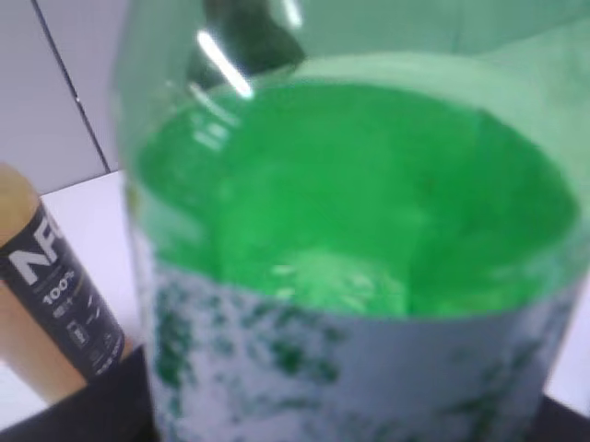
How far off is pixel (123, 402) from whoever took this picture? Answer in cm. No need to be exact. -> 7 cm
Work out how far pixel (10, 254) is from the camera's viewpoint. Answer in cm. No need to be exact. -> 17 cm
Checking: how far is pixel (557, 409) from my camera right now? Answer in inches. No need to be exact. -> 3 in
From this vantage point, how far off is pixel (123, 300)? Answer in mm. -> 258 mm
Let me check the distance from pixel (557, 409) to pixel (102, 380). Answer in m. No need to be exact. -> 0.07 m
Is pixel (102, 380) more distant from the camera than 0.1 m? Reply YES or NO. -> NO
